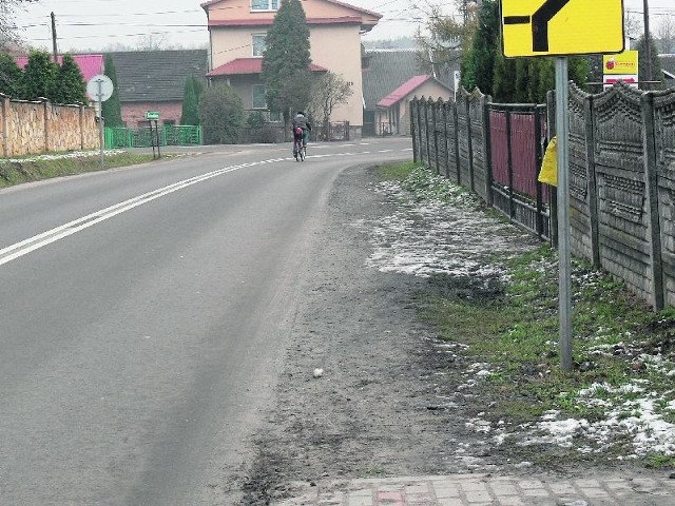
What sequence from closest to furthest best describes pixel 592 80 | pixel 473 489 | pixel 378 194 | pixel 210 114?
pixel 473 489 < pixel 378 194 < pixel 592 80 < pixel 210 114

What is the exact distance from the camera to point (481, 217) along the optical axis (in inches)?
649

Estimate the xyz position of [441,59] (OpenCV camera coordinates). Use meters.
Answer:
(5.51, -10.27, 64.69)

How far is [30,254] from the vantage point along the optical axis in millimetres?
12898

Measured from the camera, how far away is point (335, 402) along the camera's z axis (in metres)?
6.72

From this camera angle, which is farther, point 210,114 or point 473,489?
point 210,114

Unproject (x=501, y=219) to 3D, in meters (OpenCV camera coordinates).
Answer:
(2.13, -0.43, 15.82)

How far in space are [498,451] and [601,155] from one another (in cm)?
505

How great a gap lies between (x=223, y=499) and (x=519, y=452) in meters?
1.43

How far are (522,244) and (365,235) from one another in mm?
2440

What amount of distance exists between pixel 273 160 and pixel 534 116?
2687cm

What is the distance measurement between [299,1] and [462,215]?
62512 millimetres

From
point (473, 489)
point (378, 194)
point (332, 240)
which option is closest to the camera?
point (473, 489)

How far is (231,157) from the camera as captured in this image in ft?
144

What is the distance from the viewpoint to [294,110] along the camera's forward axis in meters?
75.4

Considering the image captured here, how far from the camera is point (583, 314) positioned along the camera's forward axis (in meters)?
8.81

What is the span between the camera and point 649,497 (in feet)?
15.8

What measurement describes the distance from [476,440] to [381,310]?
3726mm

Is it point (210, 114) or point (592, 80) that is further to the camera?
point (210, 114)

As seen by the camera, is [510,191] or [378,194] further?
[378,194]

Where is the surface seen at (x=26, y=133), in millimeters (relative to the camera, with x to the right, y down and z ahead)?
(-9134, -3520, 35844)

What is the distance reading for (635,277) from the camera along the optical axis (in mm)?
8977

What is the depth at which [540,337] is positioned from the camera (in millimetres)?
8188
